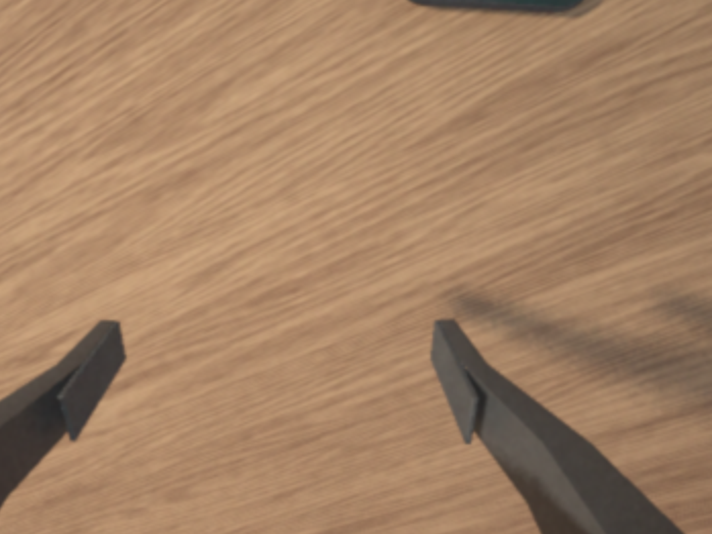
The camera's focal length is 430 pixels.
How much distance separates the camera from the spot at <529, 486>? Answer in centimetres. Reply in plain English.
Answer:
The spot at <529, 486> sits 9.9cm from the camera.
Report the point-to-point distance between the spot at <45, 100> and the spot at <360, 225>. Answer in centimetres. Reply in plain English.
Answer:
The spot at <360, 225> lies at a distance from the spot at <45, 100> of about 16.5cm.
What distance separates the spot at <611, 245> from the camera? Answer in centimetres. Reply in plain English.
Answer:
Looking through the camera, the spot at <611, 245> is about 23.6cm away.
Looking at this photo, what's the depth of the spot at <45, 100>? Answer in centimetres. Reply in plain English.
Answer:
Measured from the camera, the spot at <45, 100> is 18.3cm away.
